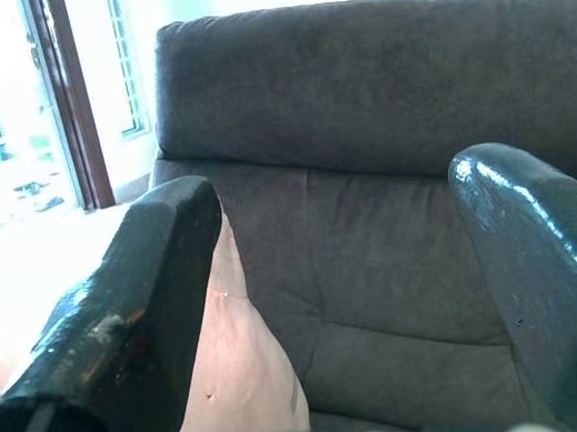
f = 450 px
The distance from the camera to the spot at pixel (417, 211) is 0.54 m.
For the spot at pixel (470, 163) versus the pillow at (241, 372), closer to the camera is the spot at pixel (470, 163).
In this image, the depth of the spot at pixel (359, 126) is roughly 0.54 m.
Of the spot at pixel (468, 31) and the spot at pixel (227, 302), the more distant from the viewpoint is the spot at pixel (468, 31).
